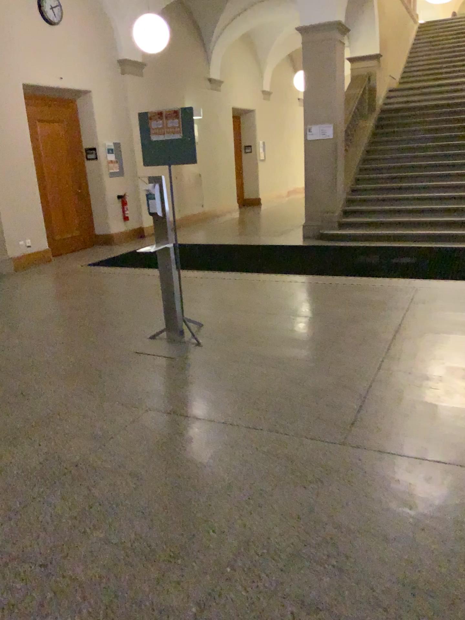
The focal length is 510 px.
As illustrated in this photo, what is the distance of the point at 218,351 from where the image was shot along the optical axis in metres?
3.94

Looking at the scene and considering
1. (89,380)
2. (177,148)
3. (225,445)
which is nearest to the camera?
(225,445)

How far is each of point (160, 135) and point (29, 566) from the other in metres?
3.00

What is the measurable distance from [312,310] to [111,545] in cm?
315

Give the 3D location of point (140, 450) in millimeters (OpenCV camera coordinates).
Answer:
(-475, 768, 2672)

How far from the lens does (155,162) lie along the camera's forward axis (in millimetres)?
3975

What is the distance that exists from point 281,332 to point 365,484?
207 cm

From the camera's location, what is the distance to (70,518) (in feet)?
7.19

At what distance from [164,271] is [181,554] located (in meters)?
2.45

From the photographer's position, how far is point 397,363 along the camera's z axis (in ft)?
11.6

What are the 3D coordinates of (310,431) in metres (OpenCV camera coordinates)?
(0.42, 0.69, 2.75)

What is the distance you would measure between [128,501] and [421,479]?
51.6 inches

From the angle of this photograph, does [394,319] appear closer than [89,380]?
No

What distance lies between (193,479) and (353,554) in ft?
2.67

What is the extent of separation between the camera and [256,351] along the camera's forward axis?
390 centimetres

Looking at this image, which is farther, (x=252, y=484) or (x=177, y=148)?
(x=177, y=148)

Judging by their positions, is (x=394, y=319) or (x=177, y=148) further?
(x=394, y=319)

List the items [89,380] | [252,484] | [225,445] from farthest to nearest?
[89,380] > [225,445] > [252,484]

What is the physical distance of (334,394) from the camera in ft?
10.3

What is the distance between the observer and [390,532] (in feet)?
6.51

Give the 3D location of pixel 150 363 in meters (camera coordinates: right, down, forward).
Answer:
(-0.60, 0.45, 3.81)

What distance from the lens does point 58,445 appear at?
9.09ft

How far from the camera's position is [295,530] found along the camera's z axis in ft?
6.66
